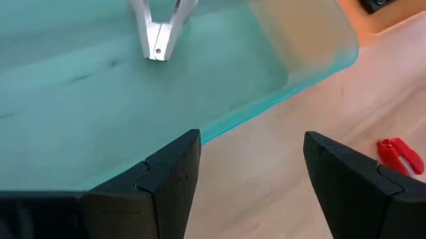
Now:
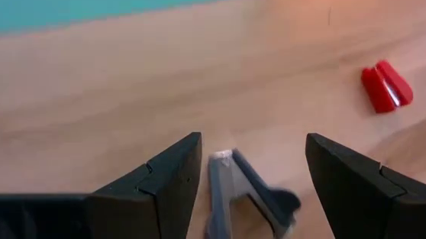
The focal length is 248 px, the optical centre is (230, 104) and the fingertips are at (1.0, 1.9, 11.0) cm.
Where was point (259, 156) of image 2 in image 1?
out of view
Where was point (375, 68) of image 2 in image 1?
[391, 144]
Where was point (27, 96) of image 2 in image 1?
out of view
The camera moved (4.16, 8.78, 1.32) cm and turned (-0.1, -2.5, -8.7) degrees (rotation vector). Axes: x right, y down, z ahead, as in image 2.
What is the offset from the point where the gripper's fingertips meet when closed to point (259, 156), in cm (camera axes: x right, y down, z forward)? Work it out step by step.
Match in image 1: out of view, so can't triangulate
Depth by eye ≈ 17.1 cm
Right of the camera = (x − centre x) × depth ÷ focal length = (259 − 230) × 17.1 ÷ 248 = 2.0 cm
Down from the camera = (y − centre y) × depth ÷ focal length = (156 − 104) × 17.1 ÷ 248 = 3.6 cm
Offset = (right, down, depth) − fingertips = (2.0, 3.6, 17.1) − (1.0, 1.9, 11.0) = (1.0, 1.7, 6.1) cm
Is that point where the fingertips would close? no
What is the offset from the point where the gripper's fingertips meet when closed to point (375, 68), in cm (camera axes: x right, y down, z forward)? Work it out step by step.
Match in image 1: (391, 144)
Lens distortion: small
With the camera's turn undone = (391, 144) rotated by (0.1, 2.5, 8.7) degrees = (399, 170)
Shift in y = 170 − 68 = 102 px
Pixels from centre = 170 − 104 = 66 px
Depth = (focal length × move down − pixels from centre × move ahead) ÷ shift = (248 × 8.78 − 66 × 1.32) ÷ 102 = (2177.44 − 87.12) ÷ 102 = 2090.32 ÷ 102 = 20.5 cm
Right of the camera = (x − centre x) × depth ÷ focal length = (375 − 230) × 20.5 ÷ 248 = 12.0 cm
Down from the camera = (y − centre y) × depth ÷ focal length = (68 − 104) × 20.5 ÷ 248 = -3.0 cm
Offset = (right, down, depth) − fingertips = (12.0, -3.0, 20.5) − (1.0, 1.9, 11.0) = (11.0, -4.9, 9.5) cm
Is that point where the fingertips would close? no
